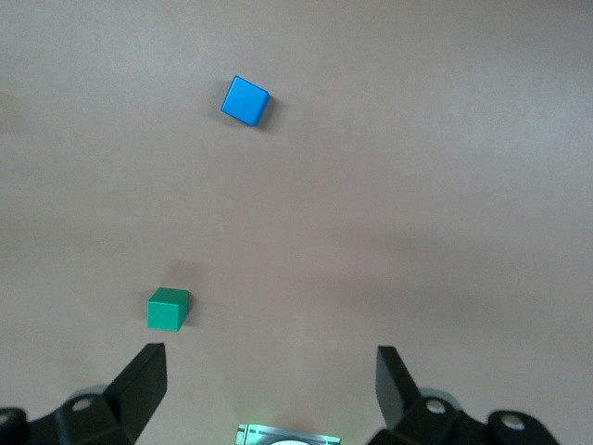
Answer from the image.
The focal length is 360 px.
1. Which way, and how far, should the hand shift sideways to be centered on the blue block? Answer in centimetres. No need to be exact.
6 left
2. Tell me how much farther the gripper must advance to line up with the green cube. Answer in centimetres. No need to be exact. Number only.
38
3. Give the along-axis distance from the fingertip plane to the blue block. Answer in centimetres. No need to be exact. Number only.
33
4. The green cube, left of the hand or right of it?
left
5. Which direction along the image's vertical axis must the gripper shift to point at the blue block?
up
